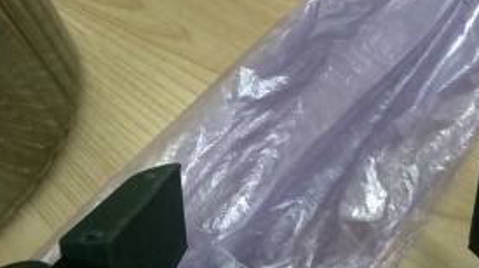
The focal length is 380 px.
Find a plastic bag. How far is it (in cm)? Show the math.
Location: (319, 143)
Edges: (212, 86), (421, 218)
Size in the image = √((421 - 212)² + (218 - 86)²) = 247 px
Actual size ≈ 9.7 cm
Depth = focal length × actual size / size in the image = 380 × 9.7 / 247 = 14.9 cm
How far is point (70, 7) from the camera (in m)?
0.192
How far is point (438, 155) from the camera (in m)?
0.138
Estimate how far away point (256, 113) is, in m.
0.150
